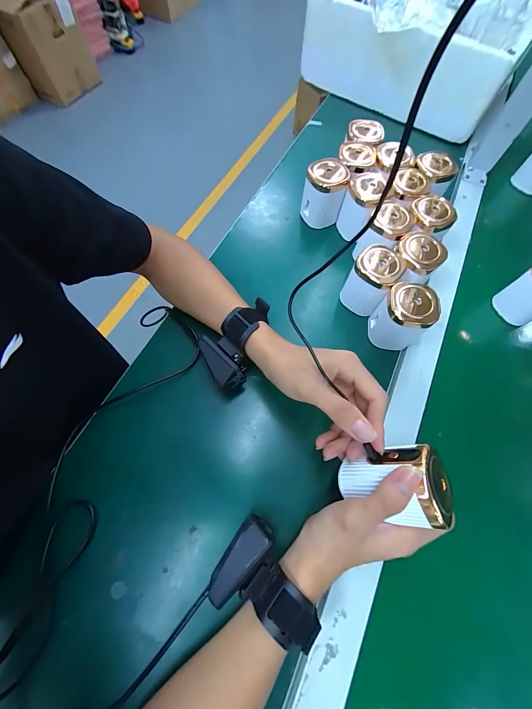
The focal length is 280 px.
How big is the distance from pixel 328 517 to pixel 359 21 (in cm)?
79.5

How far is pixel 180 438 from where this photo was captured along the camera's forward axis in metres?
0.34

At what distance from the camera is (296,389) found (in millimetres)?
243

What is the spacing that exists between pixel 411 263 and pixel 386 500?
27.3cm

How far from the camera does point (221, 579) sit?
23.8cm

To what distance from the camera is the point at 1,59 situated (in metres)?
1.49

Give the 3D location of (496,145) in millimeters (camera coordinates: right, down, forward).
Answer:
(381, -346, 459)

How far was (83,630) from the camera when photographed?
0.25 meters

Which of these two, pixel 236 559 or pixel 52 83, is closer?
pixel 236 559

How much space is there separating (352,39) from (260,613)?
89.6 cm

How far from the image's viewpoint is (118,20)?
1.80m

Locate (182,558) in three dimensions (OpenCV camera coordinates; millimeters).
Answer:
(-85, 209, 284)

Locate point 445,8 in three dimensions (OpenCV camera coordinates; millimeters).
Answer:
(280, -542, 434)

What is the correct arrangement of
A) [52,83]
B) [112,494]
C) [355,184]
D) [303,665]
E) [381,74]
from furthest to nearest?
[52,83] > [381,74] > [355,184] > [112,494] > [303,665]

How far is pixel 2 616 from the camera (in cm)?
23.9

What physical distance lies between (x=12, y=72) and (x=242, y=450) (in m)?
2.46

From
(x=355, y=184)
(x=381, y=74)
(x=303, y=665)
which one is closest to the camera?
(x=303, y=665)

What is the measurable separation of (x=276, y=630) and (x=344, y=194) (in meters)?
0.48

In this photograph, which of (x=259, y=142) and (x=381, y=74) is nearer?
(x=381, y=74)

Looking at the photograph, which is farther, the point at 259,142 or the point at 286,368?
the point at 259,142

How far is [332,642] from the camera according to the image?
0.24 meters

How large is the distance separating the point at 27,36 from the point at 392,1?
2036 millimetres

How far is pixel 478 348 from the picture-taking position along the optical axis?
647 mm
